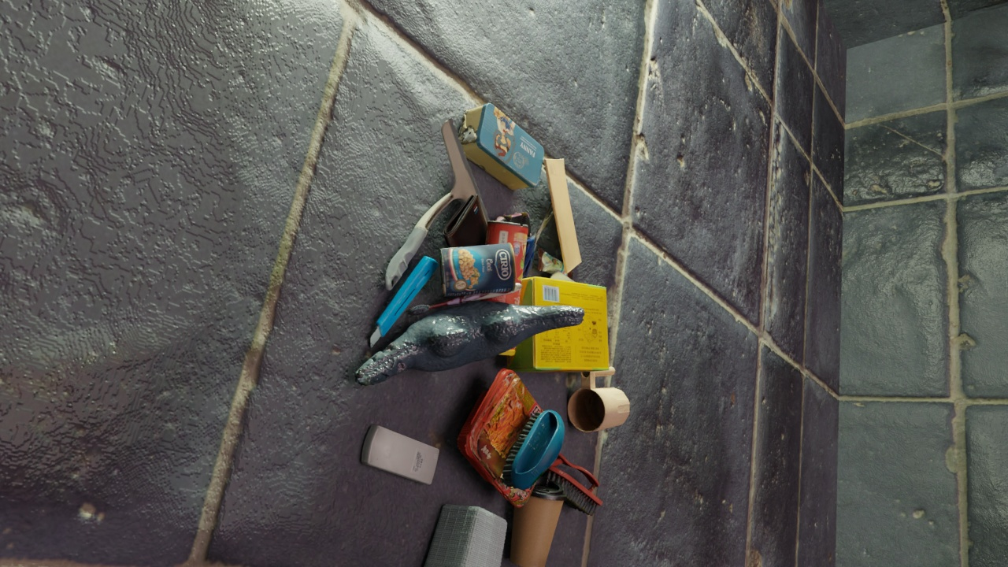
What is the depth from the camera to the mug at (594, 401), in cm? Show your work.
Opposite edges: (598, 371), (598, 431)
Physical size parallel to the image plane: about 11.8 cm
Apparent size = 431 - 371 = 60 px
Focal length: about 720 px
Depth = focal length * physical size / apparent size = 720 * 11.8 / 60 = 141.6 cm
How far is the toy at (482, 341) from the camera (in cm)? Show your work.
Opposite edges: (354, 373), (581, 308)
Physical size parallel to the image plane: about 35.2 cm
Apparent size = sqrt((581 - 354)^2 + (373 - 308)^2) = 236 px
Depth = focal length * physical size / apparent size = 720 * 35.2 / 236 = 107.4 cm
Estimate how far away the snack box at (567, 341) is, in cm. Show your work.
Opposite edges: (509, 362), (609, 362)
Physical size parallel to the image plane: about 17.7 cm
Apparent size = 609 - 509 = 100 px
Depth = focal length * physical size / apparent size = 720 * 17.7 / 100 = 127.4 cm
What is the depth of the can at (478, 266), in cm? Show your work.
Opposite edges: (442, 273), (515, 267)
Physical size parallel to the image plane: about 11.2 cm
Apparent size = sqrt((515 - 442)^2 + (273 - 267)^2) = 73 px
Depth = focal length * physical size / apparent size = 720 * 11.2 / 73 = 110.5 cm
